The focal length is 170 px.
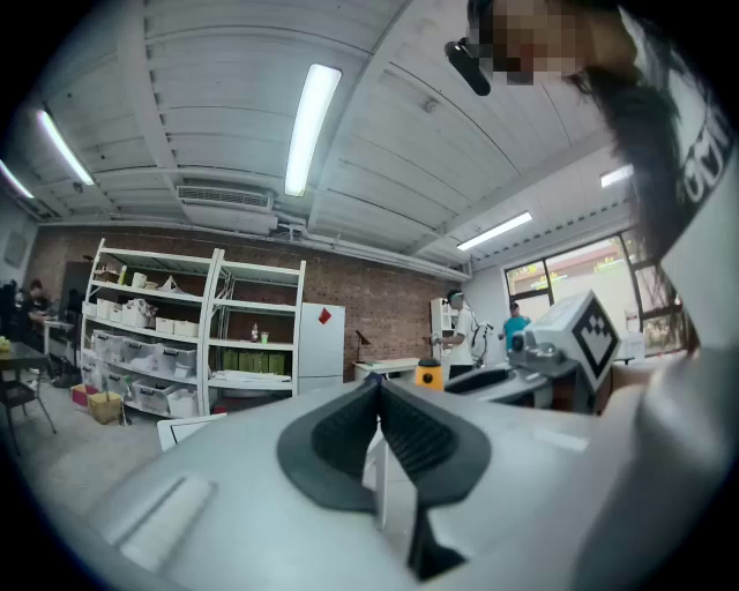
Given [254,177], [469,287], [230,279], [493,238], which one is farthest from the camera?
[469,287]

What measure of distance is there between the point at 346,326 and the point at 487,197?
284.5cm

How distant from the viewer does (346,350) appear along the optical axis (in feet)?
8.919

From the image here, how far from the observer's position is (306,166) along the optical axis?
1.252 metres

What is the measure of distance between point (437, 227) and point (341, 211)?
159.6 cm

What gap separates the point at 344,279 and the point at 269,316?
1321 mm

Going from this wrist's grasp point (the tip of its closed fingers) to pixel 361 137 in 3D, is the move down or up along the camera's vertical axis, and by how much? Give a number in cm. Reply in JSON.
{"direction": "up", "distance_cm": 155.9}

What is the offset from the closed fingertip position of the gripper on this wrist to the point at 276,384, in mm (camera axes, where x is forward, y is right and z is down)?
(1478, -1046, 911)

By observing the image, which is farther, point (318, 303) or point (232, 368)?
point (318, 303)

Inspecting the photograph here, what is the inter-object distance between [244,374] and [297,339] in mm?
729

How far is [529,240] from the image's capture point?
2941mm

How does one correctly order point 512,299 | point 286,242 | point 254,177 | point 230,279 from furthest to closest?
point 512,299 → point 286,242 → point 230,279 → point 254,177

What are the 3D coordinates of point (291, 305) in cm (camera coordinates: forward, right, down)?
(241.8, -121.7, 16.2)

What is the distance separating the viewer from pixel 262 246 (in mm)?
2382

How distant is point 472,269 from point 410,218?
2.582m

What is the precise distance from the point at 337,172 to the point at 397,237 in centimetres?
164.0

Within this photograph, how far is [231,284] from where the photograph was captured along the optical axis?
2.032 meters

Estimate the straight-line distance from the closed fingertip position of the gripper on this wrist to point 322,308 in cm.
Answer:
201.9

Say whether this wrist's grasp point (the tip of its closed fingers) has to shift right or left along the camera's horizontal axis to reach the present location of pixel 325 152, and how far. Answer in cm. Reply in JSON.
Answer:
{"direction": "left", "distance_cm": 51.9}

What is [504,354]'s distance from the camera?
132.77 inches

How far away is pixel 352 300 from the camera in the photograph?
293.0 centimetres

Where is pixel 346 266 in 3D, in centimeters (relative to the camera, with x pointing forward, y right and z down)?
(299.4, -47.7, -49.5)

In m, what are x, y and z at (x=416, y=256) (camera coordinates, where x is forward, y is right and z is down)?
(3.671, 0.908, -0.815)

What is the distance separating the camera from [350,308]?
2886 millimetres

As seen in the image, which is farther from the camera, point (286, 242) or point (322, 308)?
point (286, 242)

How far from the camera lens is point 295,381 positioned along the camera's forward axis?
166.6 centimetres

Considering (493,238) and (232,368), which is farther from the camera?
(493,238)
